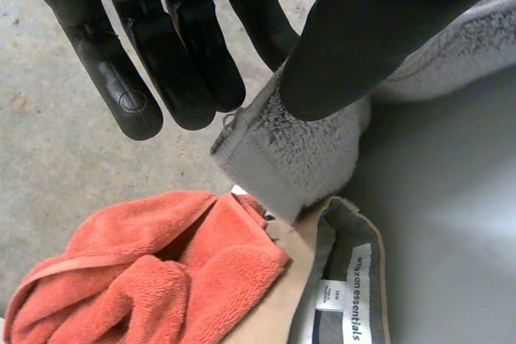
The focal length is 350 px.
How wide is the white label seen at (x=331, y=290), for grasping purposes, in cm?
1.8 centimeters.

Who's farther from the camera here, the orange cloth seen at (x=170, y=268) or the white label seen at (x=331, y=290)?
The orange cloth.

